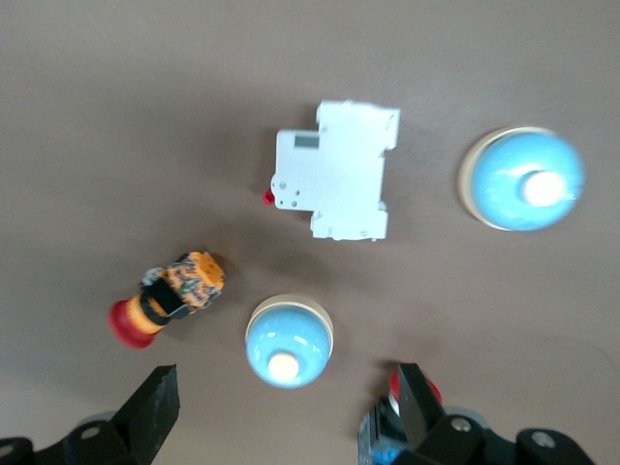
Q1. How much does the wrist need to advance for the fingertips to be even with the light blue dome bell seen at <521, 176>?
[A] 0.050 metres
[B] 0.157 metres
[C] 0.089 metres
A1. [A]

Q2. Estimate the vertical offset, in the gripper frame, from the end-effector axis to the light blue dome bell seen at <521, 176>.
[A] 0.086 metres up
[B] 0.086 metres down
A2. [A]

